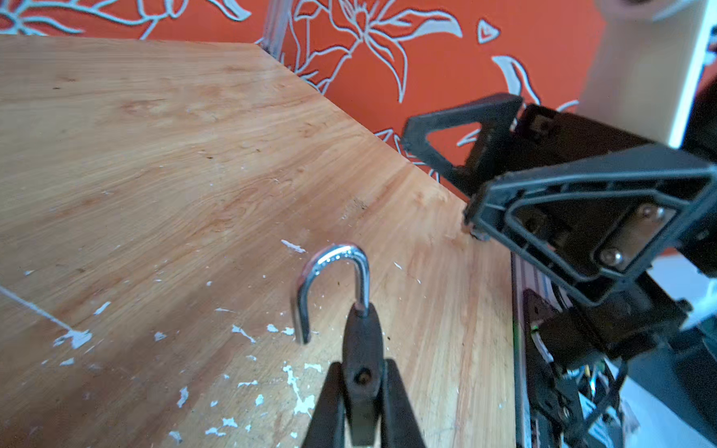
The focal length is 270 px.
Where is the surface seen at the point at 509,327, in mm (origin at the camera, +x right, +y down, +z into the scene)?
(213, 135, 382)

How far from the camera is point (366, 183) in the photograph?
45.8 cm

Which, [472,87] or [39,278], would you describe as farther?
[472,87]

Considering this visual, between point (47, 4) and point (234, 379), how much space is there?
0.51 meters

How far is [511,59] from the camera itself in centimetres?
50.8

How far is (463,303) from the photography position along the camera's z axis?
1.222 feet

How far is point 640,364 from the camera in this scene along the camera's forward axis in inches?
18.53

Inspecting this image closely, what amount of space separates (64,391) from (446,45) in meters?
0.67

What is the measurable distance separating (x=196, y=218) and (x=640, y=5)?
1.106 ft

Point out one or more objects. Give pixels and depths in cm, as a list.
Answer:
- small dark padlock (362, 385): 7.9 cm

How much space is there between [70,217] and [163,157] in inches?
4.18

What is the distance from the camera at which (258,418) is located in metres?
0.20

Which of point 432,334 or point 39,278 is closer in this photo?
point 39,278

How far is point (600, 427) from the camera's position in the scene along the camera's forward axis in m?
0.34

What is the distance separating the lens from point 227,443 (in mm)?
181

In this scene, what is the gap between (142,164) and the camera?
0.29 meters

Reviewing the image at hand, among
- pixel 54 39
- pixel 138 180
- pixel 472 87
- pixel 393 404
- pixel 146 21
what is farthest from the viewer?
pixel 472 87

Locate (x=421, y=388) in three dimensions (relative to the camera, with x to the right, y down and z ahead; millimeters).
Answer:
(62, 149, 266)
